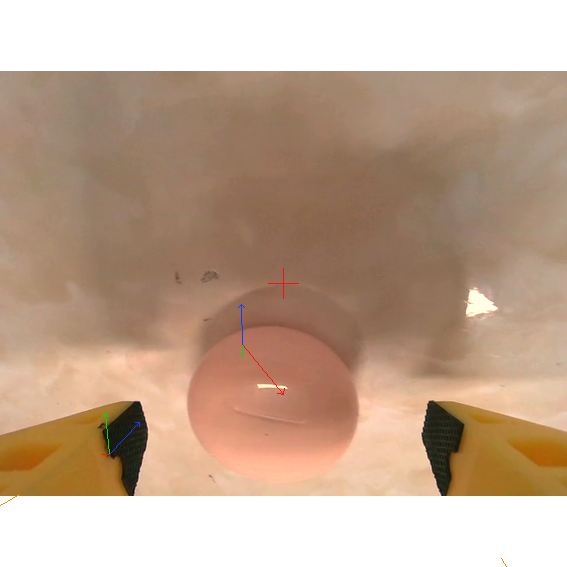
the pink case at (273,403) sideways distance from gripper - left by 3 millimeters
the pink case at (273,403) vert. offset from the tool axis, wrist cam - up by 5 millimeters
